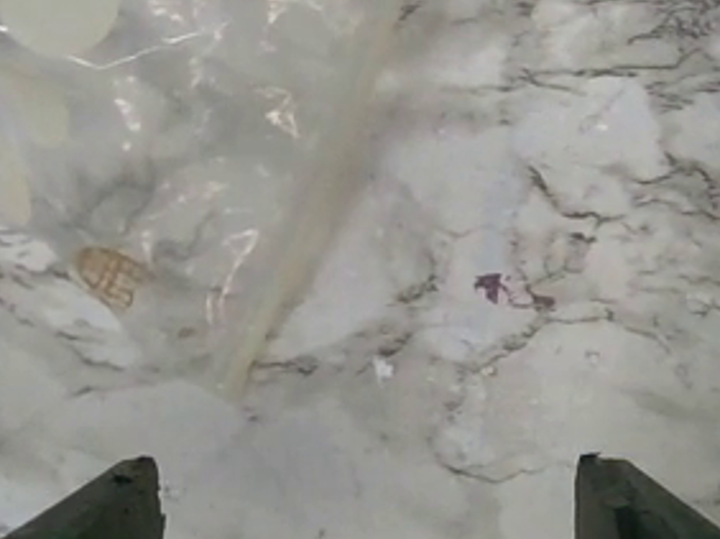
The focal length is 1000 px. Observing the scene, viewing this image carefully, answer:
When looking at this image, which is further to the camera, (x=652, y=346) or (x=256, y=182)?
(x=256, y=182)

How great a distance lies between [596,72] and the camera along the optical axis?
287mm

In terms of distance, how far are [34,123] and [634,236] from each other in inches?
6.78

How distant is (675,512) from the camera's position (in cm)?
11.2

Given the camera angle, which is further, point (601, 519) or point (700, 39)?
point (700, 39)

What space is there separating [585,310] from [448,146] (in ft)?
0.212

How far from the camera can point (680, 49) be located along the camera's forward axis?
27.8 cm

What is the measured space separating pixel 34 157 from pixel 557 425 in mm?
175

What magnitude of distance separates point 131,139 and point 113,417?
0.330 ft

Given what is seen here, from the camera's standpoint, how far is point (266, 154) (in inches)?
12.96

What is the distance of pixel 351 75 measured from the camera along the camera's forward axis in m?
0.315

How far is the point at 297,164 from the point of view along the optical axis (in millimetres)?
326

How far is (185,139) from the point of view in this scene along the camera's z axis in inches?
13.36

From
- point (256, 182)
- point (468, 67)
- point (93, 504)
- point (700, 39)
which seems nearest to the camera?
point (93, 504)

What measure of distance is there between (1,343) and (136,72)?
0.117 metres

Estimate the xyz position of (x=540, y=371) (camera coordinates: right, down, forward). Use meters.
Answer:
(0.056, 0.032, 0.305)

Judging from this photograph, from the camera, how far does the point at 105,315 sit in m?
0.361

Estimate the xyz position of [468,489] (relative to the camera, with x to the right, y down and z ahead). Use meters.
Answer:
(0.035, 0.071, 0.319)

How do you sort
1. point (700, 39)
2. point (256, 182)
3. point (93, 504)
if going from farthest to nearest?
point (256, 182), point (700, 39), point (93, 504)

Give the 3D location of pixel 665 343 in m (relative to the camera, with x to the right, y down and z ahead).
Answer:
(0.090, 0.022, 0.290)

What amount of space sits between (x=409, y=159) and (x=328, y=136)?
0.028 meters

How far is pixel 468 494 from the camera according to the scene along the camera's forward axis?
12.58 inches

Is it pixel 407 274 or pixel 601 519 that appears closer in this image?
pixel 601 519
